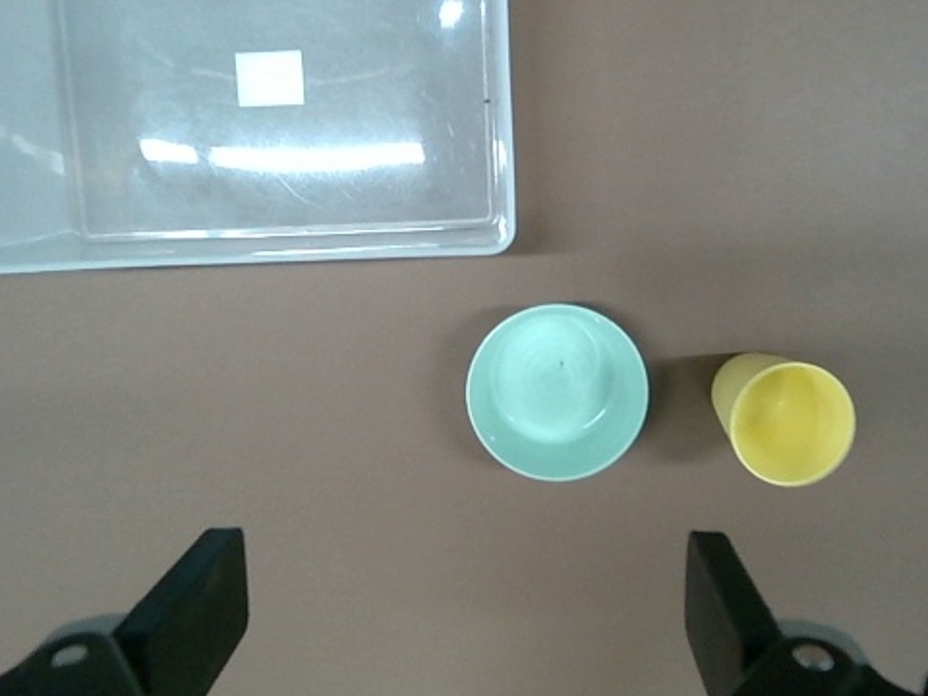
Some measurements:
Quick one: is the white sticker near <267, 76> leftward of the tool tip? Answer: Yes.
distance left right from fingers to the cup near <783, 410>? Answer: 7.8 inches to the right to line up with the cup near <783, 410>.
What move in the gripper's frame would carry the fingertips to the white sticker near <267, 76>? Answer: The TCP reaches the white sticker near <267, 76> after a tool-frame translation of 6.2 inches to the left, 7.0 inches up and 14.2 inches forward.
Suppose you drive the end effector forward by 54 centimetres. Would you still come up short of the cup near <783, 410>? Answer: No.
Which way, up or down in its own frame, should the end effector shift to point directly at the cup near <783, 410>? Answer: For pointing at the cup near <783, 410>, the required vertical shift in the end effector's frame is down.
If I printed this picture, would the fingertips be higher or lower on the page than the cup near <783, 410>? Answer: The fingertips are lower in the picture.
